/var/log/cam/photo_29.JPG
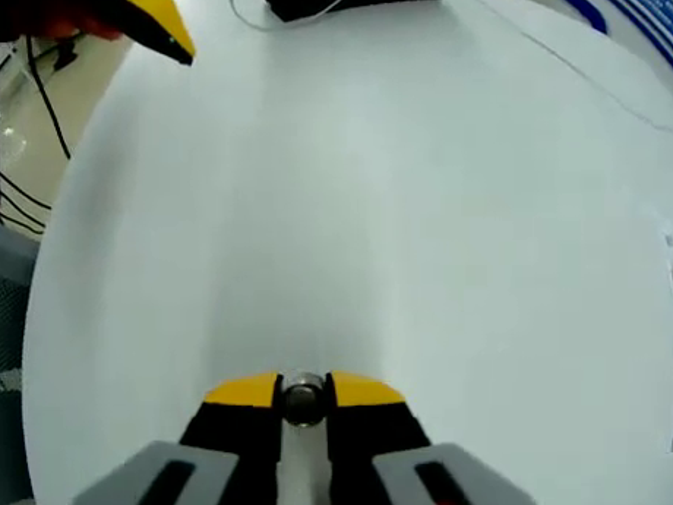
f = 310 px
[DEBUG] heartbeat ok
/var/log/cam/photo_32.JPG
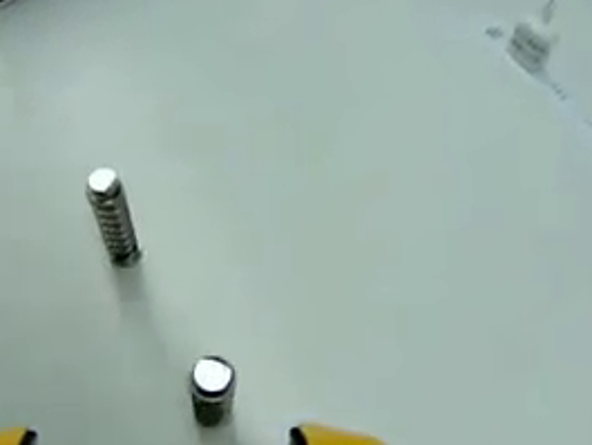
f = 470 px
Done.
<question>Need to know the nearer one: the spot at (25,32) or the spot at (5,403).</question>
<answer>spot at (5,403)</answer>
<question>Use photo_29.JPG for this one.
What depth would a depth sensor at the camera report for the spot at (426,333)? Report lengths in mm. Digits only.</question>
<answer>153</answer>
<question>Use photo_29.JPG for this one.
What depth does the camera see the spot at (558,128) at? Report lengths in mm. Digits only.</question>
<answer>212</answer>
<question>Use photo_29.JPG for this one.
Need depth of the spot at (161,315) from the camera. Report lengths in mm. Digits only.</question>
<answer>151</answer>
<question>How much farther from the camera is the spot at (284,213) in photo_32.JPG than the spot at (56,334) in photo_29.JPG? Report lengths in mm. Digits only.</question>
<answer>111</answer>
